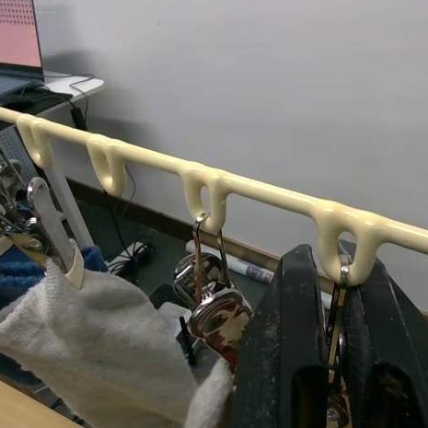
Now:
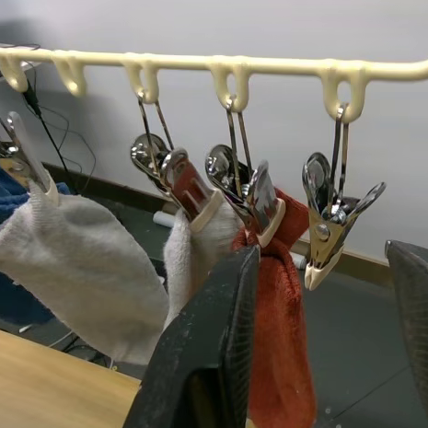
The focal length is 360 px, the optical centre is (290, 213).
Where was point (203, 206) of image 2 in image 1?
moved
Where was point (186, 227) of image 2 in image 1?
moved
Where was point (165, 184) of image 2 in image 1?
moved
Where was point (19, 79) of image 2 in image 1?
moved
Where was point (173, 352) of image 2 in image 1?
on the gripper
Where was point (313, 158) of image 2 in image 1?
moved
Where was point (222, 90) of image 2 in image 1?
moved
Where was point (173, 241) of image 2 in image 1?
moved
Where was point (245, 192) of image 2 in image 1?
moved
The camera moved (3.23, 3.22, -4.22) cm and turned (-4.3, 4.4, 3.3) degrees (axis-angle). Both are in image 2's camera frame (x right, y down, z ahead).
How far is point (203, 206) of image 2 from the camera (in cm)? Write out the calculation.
Match in image 1: it moved, so can't triangulate
Estimated depth: about 18.3 cm
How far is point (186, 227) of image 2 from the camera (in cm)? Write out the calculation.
Match in image 1: it moved, so can't triangulate
Estimated depth: about 18.5 cm
